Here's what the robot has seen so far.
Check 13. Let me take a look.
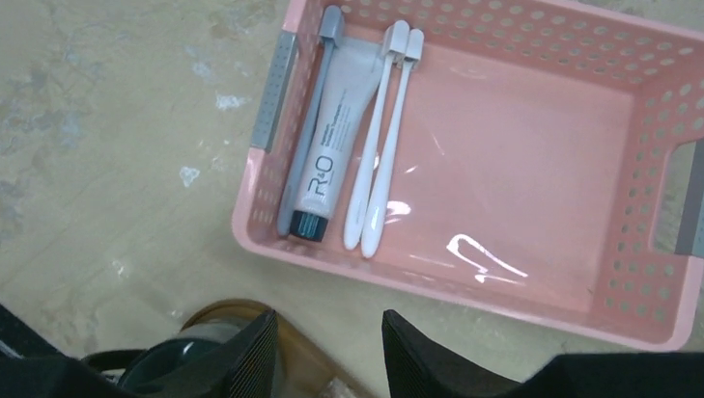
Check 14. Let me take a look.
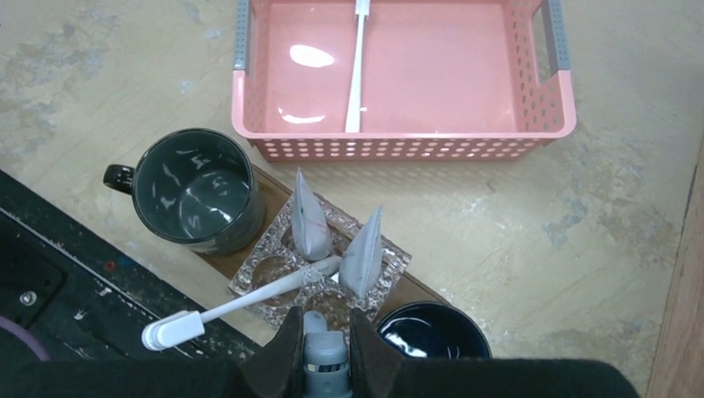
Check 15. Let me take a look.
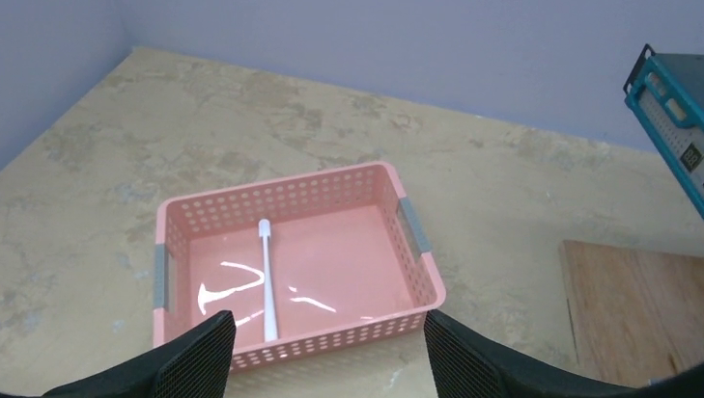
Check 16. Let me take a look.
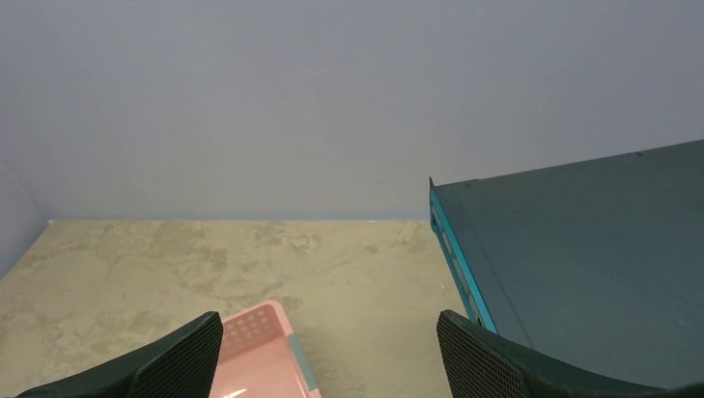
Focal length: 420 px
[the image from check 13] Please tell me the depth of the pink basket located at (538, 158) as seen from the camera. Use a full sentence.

The pink basket located at (538, 158) is at a depth of 14.0 inches.

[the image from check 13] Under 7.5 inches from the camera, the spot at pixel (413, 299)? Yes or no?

no

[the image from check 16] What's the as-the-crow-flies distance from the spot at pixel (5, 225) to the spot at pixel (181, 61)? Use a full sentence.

The distance of the spot at pixel (5, 225) from the spot at pixel (181, 61) is about 21.3 inches.

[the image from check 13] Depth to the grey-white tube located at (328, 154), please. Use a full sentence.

The grey-white tube located at (328, 154) lies at roughly 12.6 inches from the camera.

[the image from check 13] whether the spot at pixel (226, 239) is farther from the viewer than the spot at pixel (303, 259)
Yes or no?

yes

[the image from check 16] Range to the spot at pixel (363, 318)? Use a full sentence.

The camera sees the spot at pixel (363, 318) at a depth of 24.4 inches.

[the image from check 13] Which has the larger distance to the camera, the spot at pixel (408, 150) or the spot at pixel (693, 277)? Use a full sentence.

Of the spot at pixel (408, 150) and the spot at pixel (693, 277), the one farther from the camera is the spot at pixel (408, 150).

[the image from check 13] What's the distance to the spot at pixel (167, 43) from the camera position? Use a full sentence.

Measured from the camera, the spot at pixel (167, 43) is 14.0 inches away.

